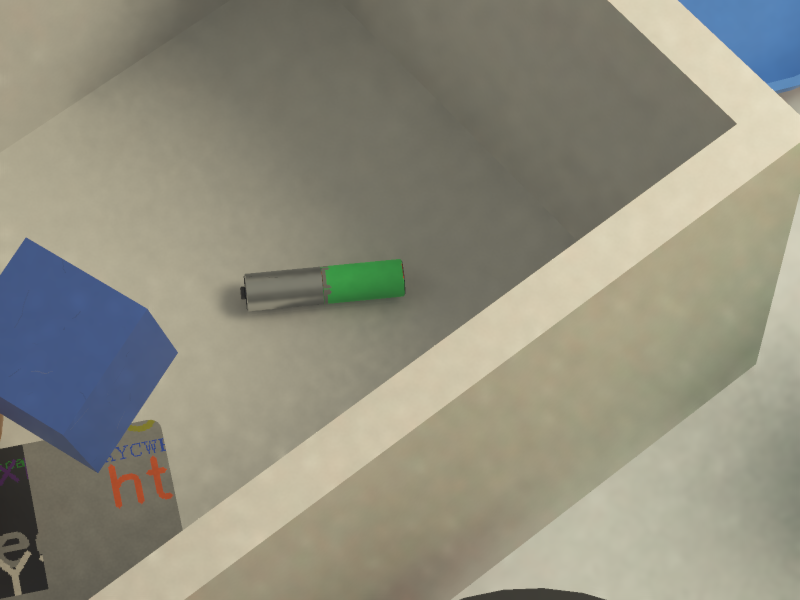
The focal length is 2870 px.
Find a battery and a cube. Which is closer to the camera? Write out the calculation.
Battery: at (323, 285), depth: about 79.0 cm
Cube: at (74, 355), depth: about 69.1 cm
Comparison: 69.1 < 79.0
Closer to the camera: cube
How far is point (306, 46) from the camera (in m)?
0.84
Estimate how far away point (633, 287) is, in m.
0.68
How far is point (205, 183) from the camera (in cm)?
81.7
